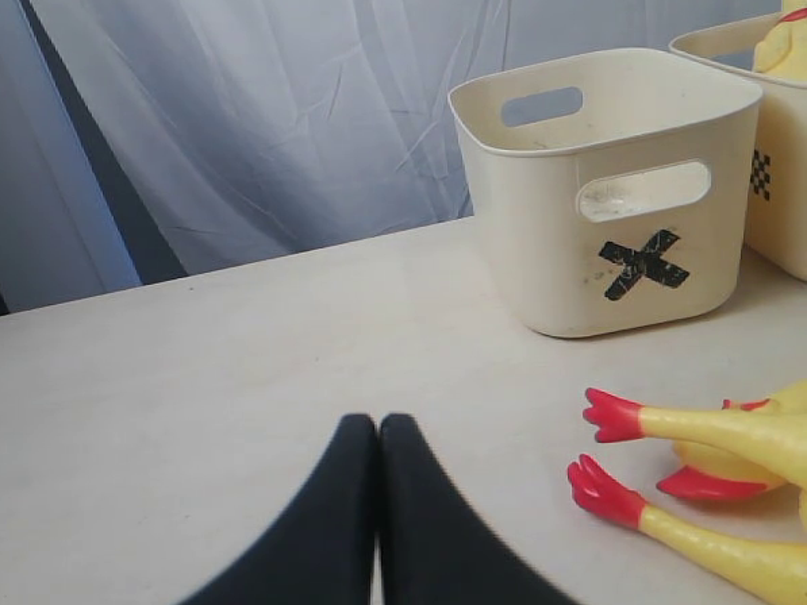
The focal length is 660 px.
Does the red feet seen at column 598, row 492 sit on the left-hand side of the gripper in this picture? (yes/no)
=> No.
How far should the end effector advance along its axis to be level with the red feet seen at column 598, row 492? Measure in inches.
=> 6.6 inches.
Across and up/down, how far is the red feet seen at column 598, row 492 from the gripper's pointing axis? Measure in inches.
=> Right 4.2 inches; down 5.4 inches.
